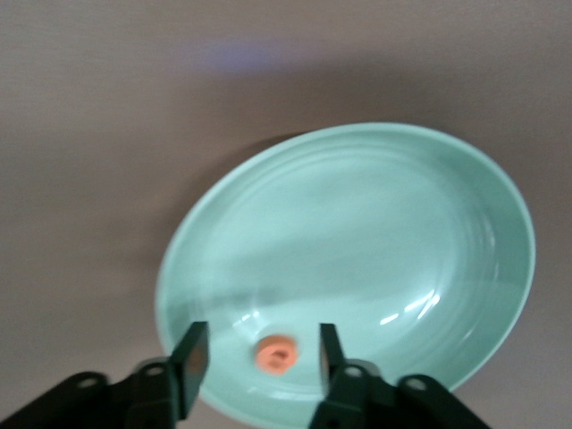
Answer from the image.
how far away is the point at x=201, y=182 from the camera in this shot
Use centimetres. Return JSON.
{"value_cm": 16.9}
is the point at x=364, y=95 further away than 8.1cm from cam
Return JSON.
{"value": true}
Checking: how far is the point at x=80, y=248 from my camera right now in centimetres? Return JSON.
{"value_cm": 17.7}
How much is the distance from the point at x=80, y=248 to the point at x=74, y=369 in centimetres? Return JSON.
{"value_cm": 8.8}
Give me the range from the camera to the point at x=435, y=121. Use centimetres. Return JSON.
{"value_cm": 16.9}
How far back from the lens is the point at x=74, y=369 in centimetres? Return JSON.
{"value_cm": 21.1}
